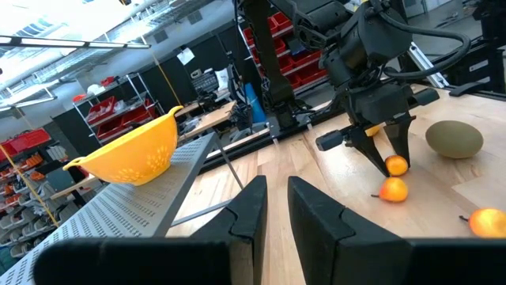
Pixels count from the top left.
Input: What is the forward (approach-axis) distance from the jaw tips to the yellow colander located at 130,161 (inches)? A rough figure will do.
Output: Around 9in forward.
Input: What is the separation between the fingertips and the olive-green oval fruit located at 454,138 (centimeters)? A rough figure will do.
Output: About 36cm straight-line.
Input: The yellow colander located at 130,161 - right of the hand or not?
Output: no
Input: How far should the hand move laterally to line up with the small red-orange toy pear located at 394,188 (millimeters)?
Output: 172mm right, roughly.
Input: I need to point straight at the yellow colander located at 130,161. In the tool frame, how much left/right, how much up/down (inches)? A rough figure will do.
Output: You'd move 7in left and 3in down.
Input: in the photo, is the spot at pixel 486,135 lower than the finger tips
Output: No.
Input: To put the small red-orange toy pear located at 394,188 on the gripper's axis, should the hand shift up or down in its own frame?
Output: Go down.
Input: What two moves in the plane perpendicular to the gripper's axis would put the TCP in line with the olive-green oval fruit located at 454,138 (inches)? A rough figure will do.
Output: The gripper should go 10in right and 2in down.
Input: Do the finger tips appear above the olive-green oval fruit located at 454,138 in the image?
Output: No.
